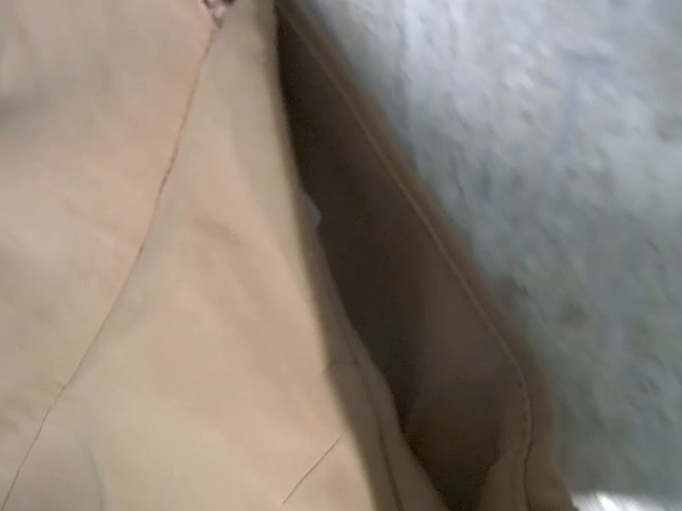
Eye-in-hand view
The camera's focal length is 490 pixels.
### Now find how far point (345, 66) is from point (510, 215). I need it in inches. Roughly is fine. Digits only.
2

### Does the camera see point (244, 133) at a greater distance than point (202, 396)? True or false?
false

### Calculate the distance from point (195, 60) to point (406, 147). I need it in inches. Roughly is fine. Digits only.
2

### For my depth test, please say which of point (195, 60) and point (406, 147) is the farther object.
point (195, 60)

